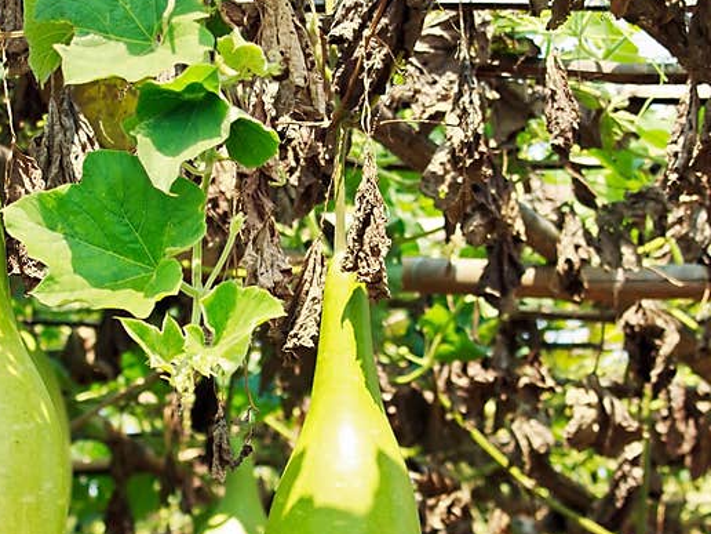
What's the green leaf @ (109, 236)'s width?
0.4 feet

